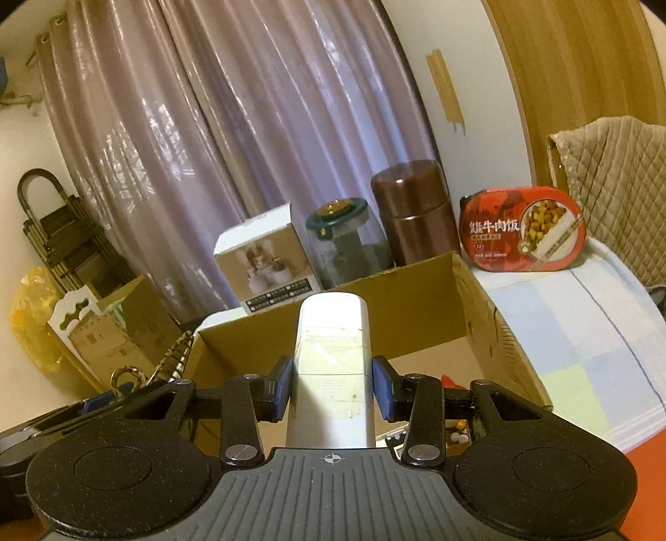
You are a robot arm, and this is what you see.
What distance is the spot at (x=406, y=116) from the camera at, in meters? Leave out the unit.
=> 1.125
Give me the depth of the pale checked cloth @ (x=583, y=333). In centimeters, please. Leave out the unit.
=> 29.2
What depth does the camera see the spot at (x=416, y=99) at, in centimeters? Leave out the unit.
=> 105.6
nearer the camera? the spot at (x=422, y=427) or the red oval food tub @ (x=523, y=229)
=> spot at (x=422, y=427)
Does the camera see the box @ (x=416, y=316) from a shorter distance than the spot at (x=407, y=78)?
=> yes
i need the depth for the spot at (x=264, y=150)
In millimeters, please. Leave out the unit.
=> 1217
